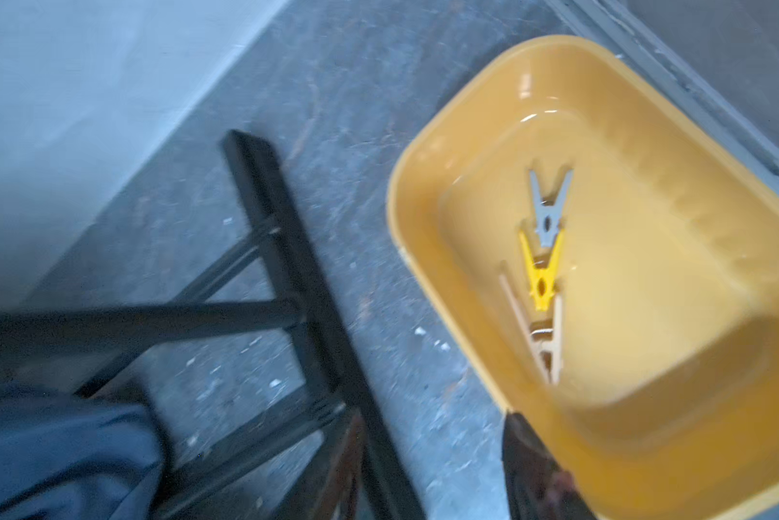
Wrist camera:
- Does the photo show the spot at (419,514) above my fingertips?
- No
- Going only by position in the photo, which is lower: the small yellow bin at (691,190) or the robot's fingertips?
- The robot's fingertips
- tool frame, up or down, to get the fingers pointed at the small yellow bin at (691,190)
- Up
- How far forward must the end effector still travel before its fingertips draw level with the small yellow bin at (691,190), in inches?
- 4.9 in
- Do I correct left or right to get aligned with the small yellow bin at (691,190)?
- Right
